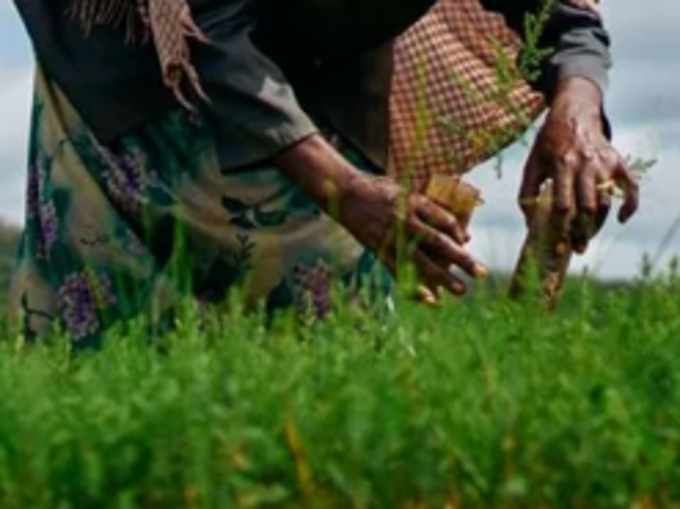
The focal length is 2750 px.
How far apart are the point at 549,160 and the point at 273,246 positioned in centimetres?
69

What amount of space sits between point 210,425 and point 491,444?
1.42 feet

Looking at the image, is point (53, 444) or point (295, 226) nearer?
point (53, 444)

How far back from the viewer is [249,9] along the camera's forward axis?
20.5 ft

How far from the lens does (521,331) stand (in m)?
4.88

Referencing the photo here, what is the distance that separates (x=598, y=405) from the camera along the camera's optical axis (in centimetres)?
434

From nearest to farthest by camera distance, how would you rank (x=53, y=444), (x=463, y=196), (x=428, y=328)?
(x=53, y=444)
(x=428, y=328)
(x=463, y=196)

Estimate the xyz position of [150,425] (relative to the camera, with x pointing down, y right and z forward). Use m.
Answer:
(0.26, -0.29, 4.19)

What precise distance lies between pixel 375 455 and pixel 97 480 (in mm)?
425

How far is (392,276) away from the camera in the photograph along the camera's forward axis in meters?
6.78

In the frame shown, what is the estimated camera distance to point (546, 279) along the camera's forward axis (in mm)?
6124

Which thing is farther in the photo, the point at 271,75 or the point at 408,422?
the point at 271,75

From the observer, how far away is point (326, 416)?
4.26 m

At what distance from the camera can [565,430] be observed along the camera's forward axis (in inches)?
167

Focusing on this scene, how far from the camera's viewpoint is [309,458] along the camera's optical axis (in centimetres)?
417

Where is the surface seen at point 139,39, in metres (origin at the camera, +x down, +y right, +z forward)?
(-0.50, -0.47, 6.42)

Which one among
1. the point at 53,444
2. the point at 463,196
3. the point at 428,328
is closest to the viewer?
the point at 53,444

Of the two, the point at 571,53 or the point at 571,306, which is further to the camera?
the point at 571,53

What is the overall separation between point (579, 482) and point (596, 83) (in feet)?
8.04

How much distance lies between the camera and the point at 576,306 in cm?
546

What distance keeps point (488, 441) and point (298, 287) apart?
2315 millimetres

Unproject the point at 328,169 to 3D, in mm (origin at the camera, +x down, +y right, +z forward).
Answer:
(-186, -24, 5992)

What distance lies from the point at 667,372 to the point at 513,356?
10.8 inches
